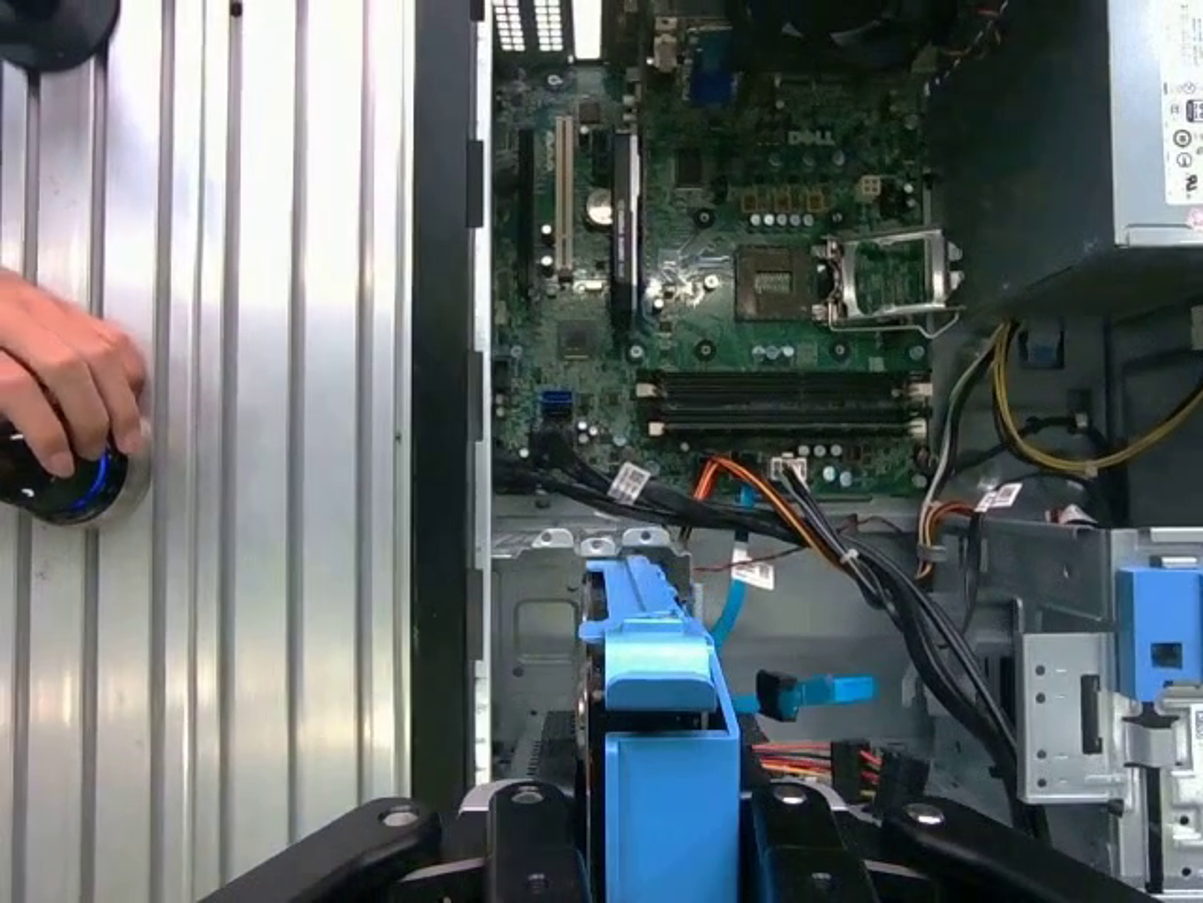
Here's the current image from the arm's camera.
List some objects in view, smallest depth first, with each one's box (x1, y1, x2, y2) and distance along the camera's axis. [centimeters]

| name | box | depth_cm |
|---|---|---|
| metal power supply | [929, 0, 1203, 316] | 30.2 |
| black cable bundle | [494, 433, 1047, 839] | 31.9 |
| green motherboard | [492, 21, 930, 499] | 41.5 |

